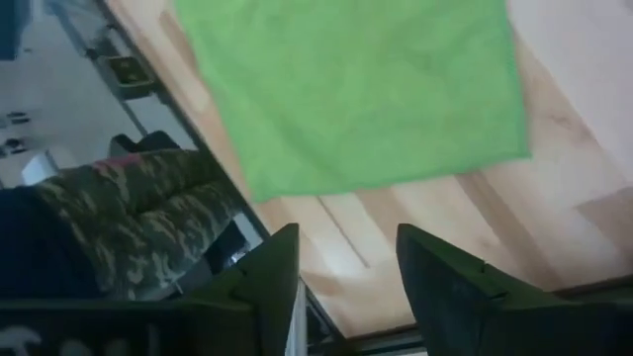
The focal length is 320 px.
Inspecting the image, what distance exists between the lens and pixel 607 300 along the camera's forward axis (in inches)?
8.45

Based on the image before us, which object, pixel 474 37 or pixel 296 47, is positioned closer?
pixel 474 37

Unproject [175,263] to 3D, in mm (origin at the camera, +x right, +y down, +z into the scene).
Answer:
(-303, 176, 677)

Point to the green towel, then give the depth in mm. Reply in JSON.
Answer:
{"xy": [357, 84], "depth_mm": 270}

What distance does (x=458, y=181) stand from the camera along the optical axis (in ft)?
0.835

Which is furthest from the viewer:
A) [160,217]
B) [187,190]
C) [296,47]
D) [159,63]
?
[187,190]

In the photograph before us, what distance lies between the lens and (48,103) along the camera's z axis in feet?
8.382

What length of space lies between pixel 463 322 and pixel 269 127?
0.297 m

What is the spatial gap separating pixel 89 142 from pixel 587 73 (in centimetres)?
295.2

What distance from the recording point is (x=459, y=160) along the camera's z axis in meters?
0.248

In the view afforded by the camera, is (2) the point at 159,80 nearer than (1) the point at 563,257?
No

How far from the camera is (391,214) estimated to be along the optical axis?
0.979ft

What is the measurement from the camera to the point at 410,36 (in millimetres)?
234

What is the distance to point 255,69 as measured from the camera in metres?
0.321

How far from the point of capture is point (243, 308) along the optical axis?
5.4 cm

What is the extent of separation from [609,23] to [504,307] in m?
0.209

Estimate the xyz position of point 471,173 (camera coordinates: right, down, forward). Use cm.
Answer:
(11.8, -0.5, 24.7)

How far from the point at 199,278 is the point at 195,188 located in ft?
0.777
